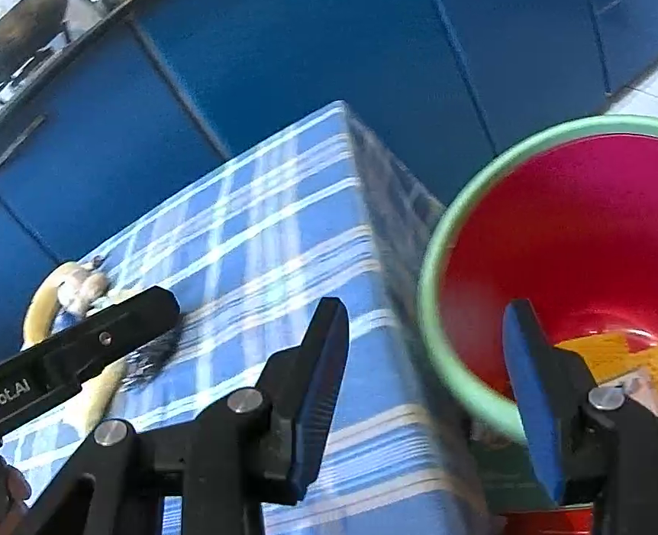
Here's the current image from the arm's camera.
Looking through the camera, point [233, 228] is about 44.1 cm away.
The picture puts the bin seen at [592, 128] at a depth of 30.0 cm.
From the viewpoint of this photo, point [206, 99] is 71.9 cm away.
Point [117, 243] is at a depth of 59.6 cm.
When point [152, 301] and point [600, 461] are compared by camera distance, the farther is point [152, 301].
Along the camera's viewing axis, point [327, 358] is 10.5 cm out.
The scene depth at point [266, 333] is 32.6 cm.
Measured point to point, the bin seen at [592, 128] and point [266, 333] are 28.4 cm apart.
